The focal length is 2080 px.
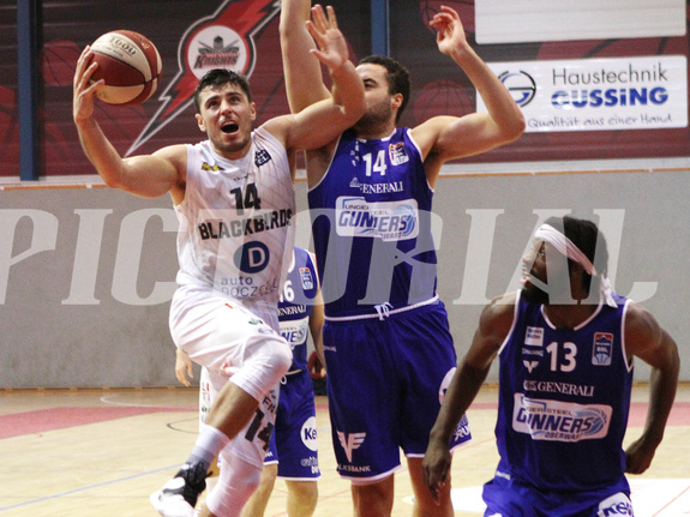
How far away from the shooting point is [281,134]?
9.83 metres

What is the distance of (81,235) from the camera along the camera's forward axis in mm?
31594

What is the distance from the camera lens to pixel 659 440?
7584 millimetres

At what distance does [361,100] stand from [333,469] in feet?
29.0

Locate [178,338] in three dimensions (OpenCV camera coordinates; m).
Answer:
(-0.74, 0.35, 9.18)

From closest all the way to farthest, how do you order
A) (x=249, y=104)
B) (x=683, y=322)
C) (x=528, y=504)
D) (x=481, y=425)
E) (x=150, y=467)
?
(x=528, y=504), (x=249, y=104), (x=150, y=467), (x=481, y=425), (x=683, y=322)

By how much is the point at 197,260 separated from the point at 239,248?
0.25m

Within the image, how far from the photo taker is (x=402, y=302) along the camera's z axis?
31.0 ft

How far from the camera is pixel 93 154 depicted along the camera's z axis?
8.61m

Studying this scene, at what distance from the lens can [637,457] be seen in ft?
24.9

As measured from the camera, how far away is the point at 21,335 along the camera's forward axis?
3194cm

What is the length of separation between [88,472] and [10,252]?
14.9 meters

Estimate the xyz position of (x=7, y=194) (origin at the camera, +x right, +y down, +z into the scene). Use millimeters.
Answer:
(-5186, -978, 31971)

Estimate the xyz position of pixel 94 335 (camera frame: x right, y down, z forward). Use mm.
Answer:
(-3827, 1172, 31734)

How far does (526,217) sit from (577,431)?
877 inches

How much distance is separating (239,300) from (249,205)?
432 mm

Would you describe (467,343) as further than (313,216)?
Yes

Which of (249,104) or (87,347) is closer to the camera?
(249,104)

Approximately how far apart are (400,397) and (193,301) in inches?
40.5

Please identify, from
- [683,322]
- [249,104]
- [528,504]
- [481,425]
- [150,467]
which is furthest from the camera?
[683,322]

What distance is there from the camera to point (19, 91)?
1299 inches

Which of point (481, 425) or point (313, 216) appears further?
point (481, 425)

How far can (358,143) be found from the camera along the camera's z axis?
9.78m
